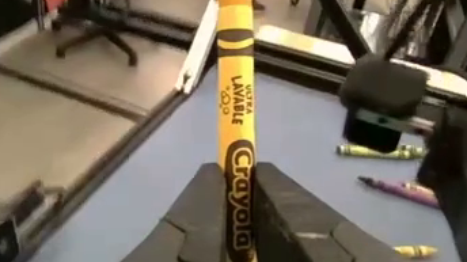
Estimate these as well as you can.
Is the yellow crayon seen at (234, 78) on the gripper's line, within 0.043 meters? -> Yes
